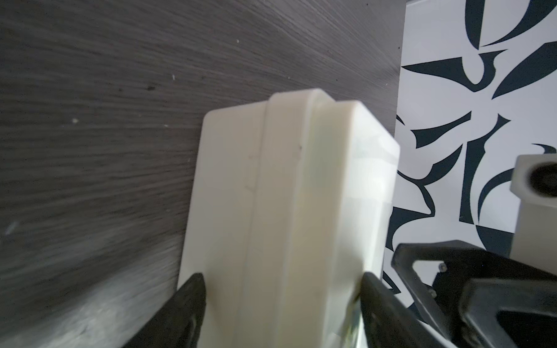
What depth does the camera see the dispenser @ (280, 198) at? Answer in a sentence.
I'd say 7.6 centimetres.
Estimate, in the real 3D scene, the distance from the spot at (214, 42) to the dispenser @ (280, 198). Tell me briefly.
Just about 9.3 centimetres.
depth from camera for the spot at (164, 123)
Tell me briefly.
About 10.0 centimetres.
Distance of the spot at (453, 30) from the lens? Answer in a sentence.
The spot at (453, 30) sits about 45.8 centimetres away.
